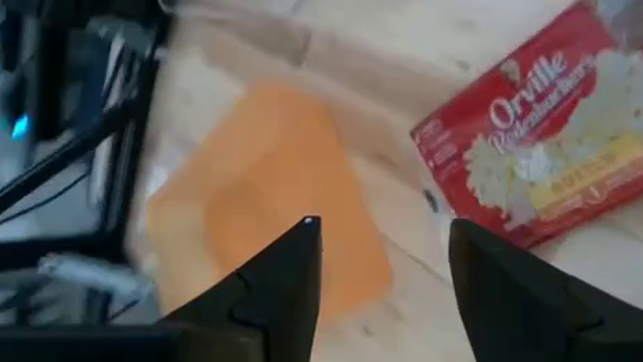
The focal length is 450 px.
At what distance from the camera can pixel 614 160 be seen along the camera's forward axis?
223 mm

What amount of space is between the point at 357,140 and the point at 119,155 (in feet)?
1.513

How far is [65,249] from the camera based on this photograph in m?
0.676

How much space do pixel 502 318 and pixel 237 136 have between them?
0.364 metres

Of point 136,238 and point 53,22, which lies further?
point 136,238

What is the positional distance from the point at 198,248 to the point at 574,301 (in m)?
0.501

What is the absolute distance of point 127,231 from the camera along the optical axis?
717 millimetres

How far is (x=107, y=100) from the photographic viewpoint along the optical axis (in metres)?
0.755

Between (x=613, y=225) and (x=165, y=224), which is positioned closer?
(x=613, y=225)

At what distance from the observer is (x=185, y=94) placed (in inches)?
22.67

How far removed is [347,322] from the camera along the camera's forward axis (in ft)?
1.253

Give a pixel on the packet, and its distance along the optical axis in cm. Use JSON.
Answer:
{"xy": [600, 144], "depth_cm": 22.7}

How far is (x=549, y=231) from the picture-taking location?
247 mm

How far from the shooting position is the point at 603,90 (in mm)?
224

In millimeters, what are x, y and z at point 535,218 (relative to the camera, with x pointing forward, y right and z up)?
(252, 122, -22)

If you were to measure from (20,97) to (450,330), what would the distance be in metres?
0.936

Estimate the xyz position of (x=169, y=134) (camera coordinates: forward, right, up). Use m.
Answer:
(0.612, -0.201, 0.062)

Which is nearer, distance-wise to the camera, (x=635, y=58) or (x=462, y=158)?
(x=635, y=58)
